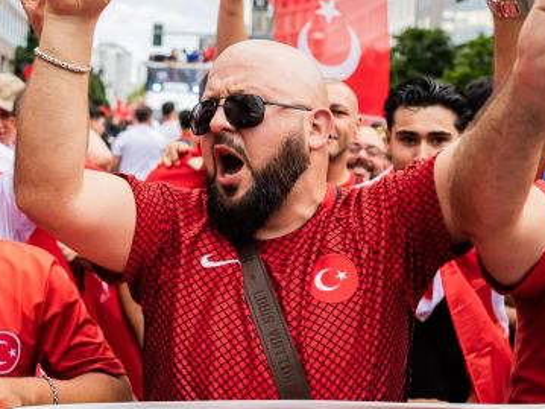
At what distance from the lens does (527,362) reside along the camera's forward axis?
2.59m

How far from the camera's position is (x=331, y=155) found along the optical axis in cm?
449

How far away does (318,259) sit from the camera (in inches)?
103

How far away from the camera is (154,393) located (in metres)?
2.70

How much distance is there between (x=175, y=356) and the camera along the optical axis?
2573 mm

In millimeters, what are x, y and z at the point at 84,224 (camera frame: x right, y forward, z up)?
(-474, 2524, -49)

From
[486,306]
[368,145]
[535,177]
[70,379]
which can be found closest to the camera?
[535,177]

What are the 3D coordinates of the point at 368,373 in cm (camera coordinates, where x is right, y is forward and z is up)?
(24, 253, -42)

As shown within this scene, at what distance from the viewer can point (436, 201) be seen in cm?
260

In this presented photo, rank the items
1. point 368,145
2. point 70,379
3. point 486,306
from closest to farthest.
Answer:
1. point 70,379
2. point 486,306
3. point 368,145

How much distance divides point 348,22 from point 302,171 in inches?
215

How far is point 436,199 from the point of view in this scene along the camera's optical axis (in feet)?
8.52

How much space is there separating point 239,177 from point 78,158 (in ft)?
1.43

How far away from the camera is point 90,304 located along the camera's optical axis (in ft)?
12.6

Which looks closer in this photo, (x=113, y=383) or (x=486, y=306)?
(x=113, y=383)

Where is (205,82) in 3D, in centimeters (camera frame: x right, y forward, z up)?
(-21, 306, 37)

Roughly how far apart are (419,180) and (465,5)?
5478cm

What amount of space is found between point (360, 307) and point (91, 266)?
106cm

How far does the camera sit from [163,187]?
2.84 metres

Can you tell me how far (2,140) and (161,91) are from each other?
43020 millimetres

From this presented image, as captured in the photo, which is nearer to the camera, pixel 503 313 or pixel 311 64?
pixel 311 64

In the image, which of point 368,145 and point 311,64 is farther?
point 368,145

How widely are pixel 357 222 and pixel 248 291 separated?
0.36 meters
